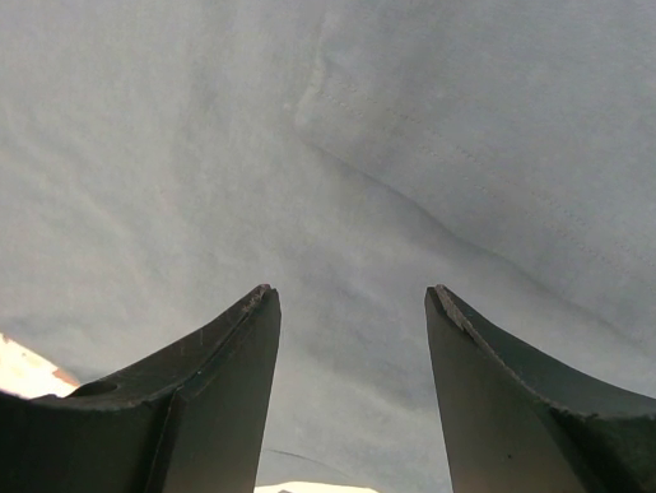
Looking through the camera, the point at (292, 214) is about 20 centimeters away.
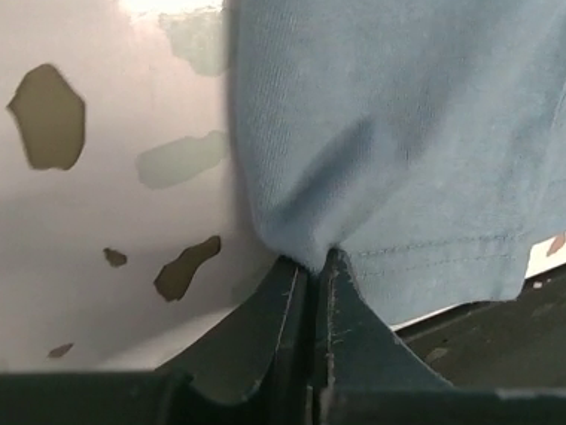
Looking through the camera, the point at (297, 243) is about 14 centimeters away.
